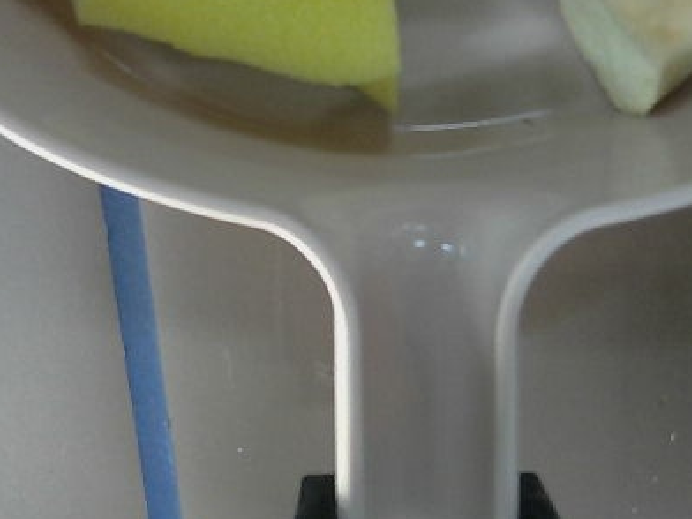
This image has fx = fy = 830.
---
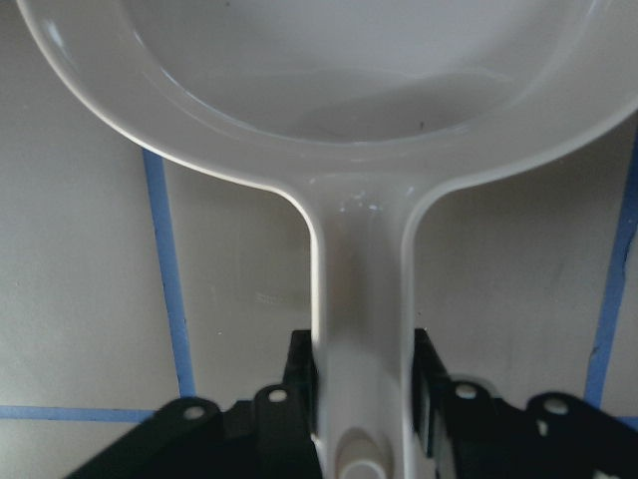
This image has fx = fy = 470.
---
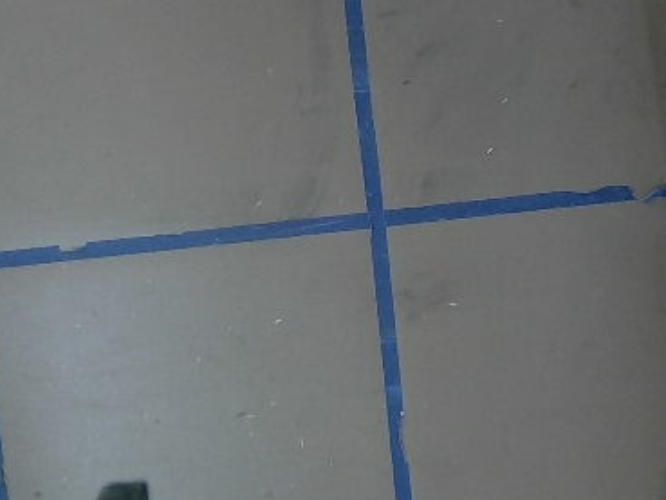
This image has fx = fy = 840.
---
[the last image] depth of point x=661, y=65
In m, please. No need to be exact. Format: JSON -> {"estimate_m": 0.49}
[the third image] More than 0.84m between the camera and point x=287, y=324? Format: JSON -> {"estimate": false}
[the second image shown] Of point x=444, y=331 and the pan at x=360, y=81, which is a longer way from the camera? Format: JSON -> {"estimate": "point x=444, y=331"}
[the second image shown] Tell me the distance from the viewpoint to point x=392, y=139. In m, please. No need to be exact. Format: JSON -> {"estimate_m": 0.20}
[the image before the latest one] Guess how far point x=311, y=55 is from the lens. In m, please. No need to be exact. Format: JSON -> {"estimate_m": 0.20}
